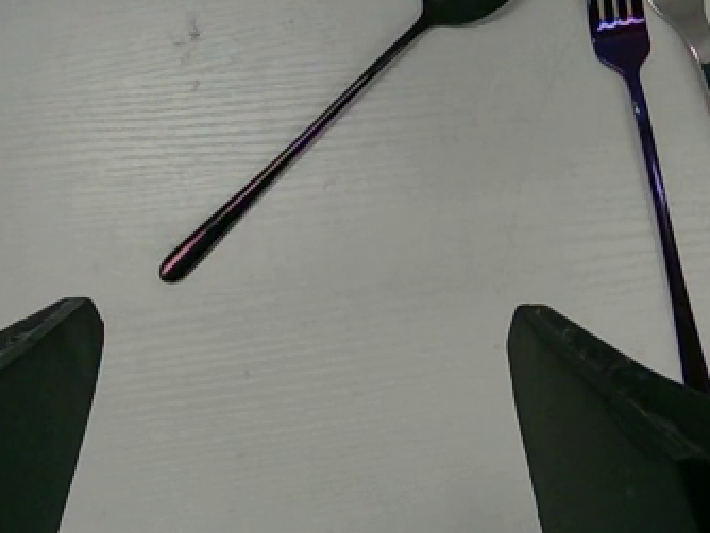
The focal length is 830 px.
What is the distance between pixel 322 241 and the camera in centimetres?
34.1

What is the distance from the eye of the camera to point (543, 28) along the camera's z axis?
34.5 cm

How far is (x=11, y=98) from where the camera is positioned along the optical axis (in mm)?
344

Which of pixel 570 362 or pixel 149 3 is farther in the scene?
pixel 149 3

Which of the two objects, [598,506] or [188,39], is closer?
[598,506]

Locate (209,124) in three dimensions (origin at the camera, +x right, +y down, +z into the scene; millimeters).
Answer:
(-61, -60, 343)

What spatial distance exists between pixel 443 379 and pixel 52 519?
0.226 meters

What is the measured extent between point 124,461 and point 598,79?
0.820 feet

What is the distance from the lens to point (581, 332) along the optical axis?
0.418ft

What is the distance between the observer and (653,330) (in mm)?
339

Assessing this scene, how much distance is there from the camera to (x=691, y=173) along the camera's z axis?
0.342 m

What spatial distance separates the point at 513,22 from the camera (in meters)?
0.345

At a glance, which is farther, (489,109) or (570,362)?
(489,109)

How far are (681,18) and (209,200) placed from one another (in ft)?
0.690

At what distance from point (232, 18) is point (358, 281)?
0.123m

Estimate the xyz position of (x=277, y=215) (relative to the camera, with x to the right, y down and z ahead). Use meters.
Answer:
(-0.032, -0.021, 0.342)

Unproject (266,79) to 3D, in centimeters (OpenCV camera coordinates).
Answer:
(-3.7, -7.8, 34.4)

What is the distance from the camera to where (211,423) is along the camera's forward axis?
0.338 meters

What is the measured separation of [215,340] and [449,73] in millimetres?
147

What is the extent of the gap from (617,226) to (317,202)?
0.123 m

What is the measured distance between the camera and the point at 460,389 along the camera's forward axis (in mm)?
338
